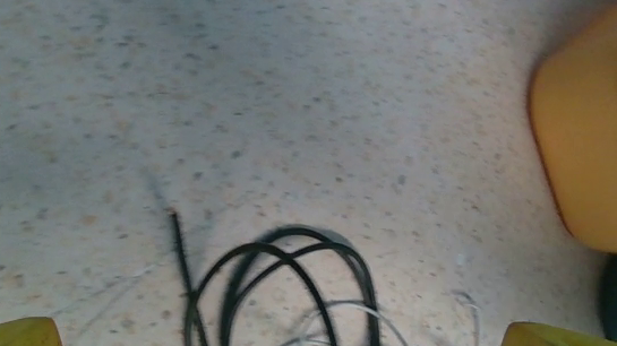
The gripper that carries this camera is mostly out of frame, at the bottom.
the orange bin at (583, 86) L/R of the jaws: right
the orange bin offset from fingertips along pointing direction (cm): 18
